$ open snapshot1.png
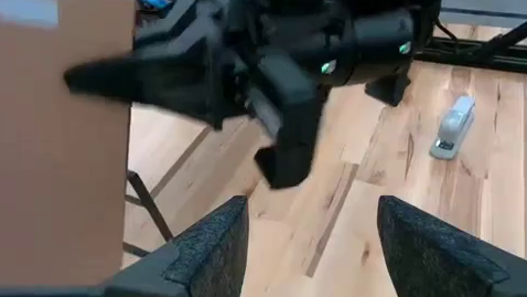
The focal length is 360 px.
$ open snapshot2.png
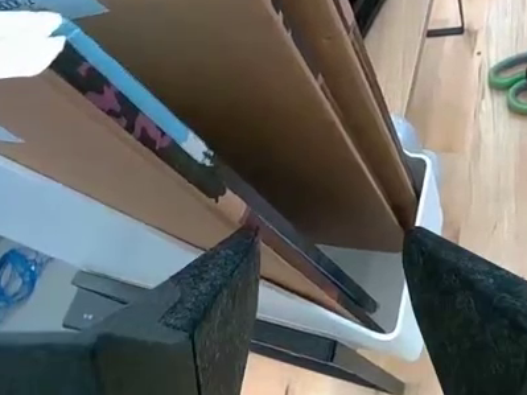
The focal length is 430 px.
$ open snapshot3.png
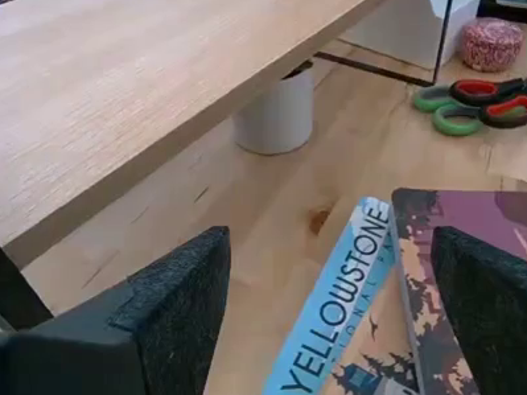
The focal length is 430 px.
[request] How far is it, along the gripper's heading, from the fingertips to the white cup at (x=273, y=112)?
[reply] ~0.252 m
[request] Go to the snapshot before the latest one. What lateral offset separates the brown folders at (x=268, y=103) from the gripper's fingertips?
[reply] left: 0.019 m
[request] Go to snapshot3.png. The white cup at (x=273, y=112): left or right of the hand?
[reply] left
